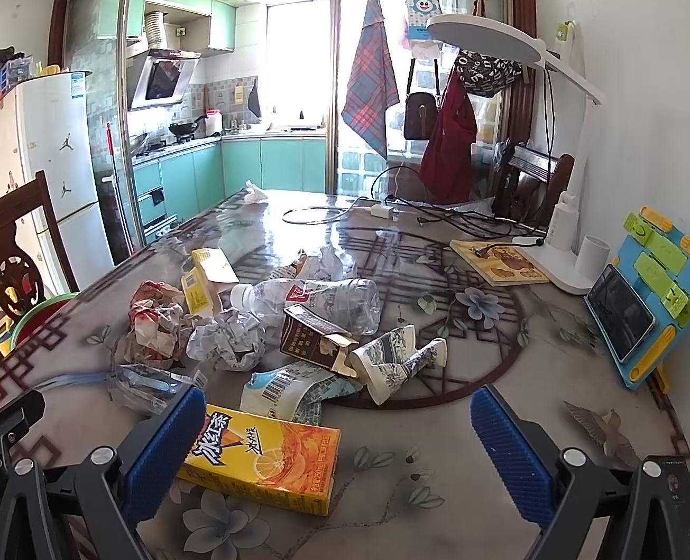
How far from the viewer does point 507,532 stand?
15.9 centimetres

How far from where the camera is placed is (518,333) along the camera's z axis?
0.365 m

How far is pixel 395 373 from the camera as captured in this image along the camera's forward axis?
251 millimetres

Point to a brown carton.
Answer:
[314,340]

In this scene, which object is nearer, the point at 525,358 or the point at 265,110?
the point at 525,358

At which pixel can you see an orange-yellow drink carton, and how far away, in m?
(263, 457), 0.185 m

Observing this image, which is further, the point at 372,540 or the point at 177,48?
the point at 177,48

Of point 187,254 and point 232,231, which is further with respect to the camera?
point 232,231

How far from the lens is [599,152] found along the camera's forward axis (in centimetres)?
49.2

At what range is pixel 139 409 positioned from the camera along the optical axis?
241 mm

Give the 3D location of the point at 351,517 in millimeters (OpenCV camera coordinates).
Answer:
(6, 163, 180)

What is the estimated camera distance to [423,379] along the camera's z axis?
300 mm

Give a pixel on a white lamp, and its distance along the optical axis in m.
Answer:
[568,237], 0.533 m

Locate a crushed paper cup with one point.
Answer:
(399, 361)

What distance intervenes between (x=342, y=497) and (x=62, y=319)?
0.454m

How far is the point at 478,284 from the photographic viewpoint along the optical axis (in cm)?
46.6

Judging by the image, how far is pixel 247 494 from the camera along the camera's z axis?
0.570ft

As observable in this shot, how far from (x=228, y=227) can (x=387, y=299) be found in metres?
0.392

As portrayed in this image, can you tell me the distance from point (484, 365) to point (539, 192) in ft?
2.454

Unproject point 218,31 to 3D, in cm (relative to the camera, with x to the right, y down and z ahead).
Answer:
(-123.9, -251.9, 237.2)

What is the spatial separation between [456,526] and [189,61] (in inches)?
132.97

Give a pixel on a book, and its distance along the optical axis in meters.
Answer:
(496, 261), 0.524 meters

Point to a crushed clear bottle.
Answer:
[316, 298]
